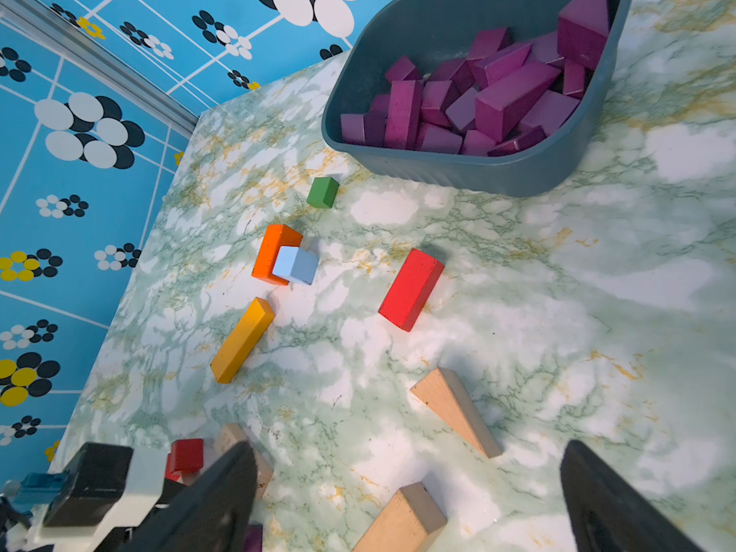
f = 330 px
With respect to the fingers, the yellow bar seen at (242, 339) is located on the left.
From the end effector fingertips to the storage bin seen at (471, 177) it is 20.2cm.
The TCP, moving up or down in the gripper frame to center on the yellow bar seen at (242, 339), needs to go 13.5cm down.
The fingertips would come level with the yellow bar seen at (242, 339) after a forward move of 22.5cm.
